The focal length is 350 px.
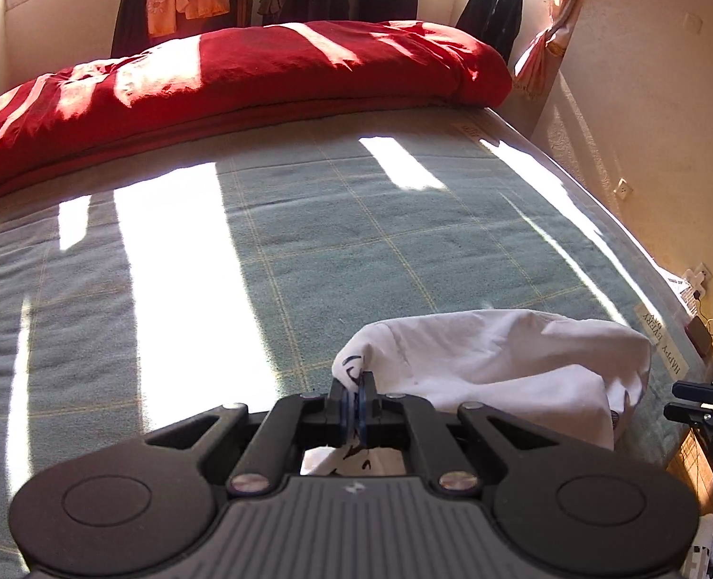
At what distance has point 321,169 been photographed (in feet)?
1.81

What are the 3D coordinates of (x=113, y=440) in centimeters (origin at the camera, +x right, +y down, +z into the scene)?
(-22.0, 13.6, 24.5)

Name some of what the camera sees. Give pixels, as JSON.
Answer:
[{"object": "white cotton T-shirt", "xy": [501, 353]}]

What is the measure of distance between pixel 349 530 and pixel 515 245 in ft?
1.72

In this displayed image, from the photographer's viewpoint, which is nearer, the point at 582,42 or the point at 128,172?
the point at 128,172

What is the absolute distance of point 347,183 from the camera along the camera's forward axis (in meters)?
0.53

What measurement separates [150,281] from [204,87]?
41.5cm

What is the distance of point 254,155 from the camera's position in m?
0.56

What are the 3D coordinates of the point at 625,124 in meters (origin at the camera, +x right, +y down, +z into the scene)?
(1.312, -0.818, 1.223)

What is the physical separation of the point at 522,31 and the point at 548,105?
0.55 m

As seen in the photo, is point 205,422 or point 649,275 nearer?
point 205,422

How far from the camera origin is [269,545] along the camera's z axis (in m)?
0.04

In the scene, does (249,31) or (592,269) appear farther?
(249,31)

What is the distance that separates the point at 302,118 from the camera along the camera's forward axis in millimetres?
664

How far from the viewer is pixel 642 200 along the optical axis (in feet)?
4.17

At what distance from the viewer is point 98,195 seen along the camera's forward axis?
0.46 metres

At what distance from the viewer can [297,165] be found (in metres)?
0.55

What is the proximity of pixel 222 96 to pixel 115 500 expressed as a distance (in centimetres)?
69.5
